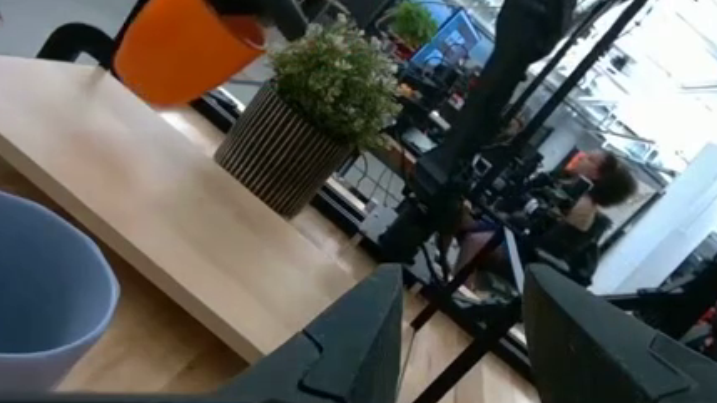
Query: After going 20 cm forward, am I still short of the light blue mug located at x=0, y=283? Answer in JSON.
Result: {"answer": false}
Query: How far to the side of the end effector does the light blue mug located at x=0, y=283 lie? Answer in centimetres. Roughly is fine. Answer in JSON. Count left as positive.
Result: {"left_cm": 18}
